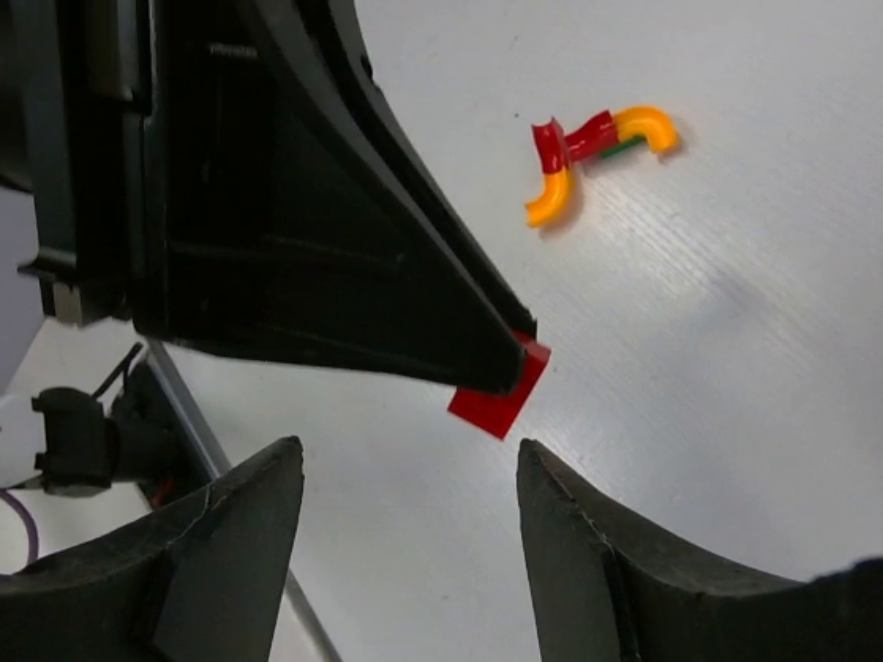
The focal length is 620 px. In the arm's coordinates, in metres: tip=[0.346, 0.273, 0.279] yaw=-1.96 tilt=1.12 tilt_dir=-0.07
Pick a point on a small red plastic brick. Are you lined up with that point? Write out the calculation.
Small red plastic brick: at (488, 411)
Going straight down, the gripper lands at: (669, 463)
Offset right in the picture ≈ 0.016 m (as if seen from straight overhead; perspective puts the point's pixel left of the landing spot)
Offset up in the picture ≈ 0.010 m
Picture right, in the arm's axes = (cos(yaw), sin(yaw)) = (cos(-1.96), sin(-1.96)) = (-0.379, -0.925)
Picture up, in the arm's axes = (-sin(yaw), cos(yaw)) = (0.925, -0.379)
Move = offset right · picture right + offset up · picture up = 0.016 · (-0.379, -0.925) + 0.010 · (0.925, -0.379) = (0.003, -0.019) m
Goal = tip + move = (0.346, 0.273) + (0.003, -0.019) = (0.349, 0.254) m
Length of the move = √(0.003² + (-0.019)²) = 0.019 m
Lined up (within 0.02 m)? 0.019 < 0.02, so yes
